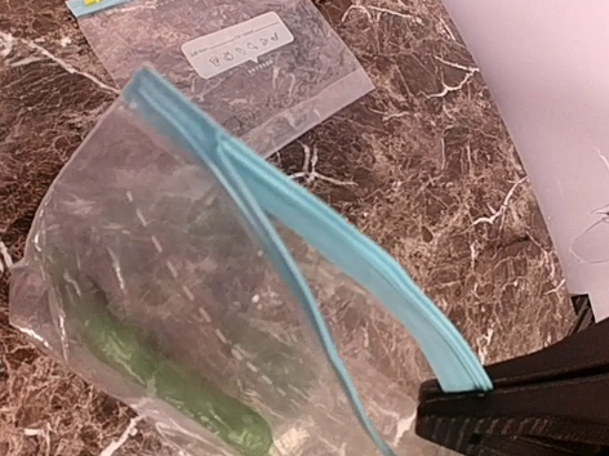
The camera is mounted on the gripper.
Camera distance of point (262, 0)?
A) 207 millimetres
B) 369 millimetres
B)
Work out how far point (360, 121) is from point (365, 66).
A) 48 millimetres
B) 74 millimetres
B)
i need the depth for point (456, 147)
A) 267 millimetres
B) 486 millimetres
B)
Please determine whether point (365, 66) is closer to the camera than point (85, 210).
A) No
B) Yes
A)
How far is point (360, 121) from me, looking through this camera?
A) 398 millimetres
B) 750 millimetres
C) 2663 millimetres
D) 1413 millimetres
A)
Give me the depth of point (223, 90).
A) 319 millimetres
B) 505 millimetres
A)
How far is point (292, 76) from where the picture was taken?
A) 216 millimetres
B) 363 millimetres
B)
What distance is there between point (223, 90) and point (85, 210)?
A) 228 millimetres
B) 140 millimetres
B)
